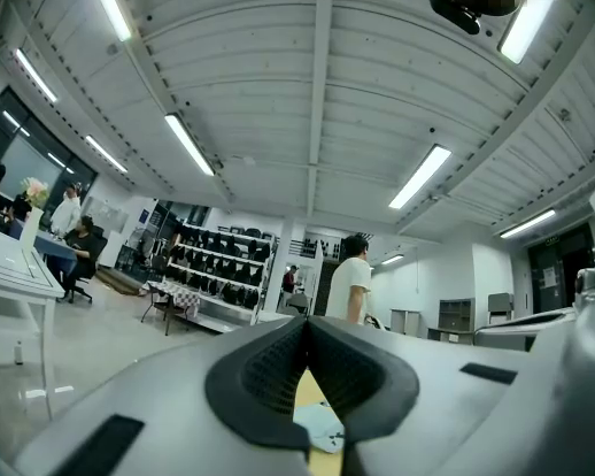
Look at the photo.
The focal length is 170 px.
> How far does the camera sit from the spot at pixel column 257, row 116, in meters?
1.923 meters
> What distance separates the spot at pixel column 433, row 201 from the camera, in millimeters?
2413 millimeters
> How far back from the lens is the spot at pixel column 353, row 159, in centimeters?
229.1 centimeters
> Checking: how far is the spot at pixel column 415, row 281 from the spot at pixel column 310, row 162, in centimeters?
440.6 centimeters
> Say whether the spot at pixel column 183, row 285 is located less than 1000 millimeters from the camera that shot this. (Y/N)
N
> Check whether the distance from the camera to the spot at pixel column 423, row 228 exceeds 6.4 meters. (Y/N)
N
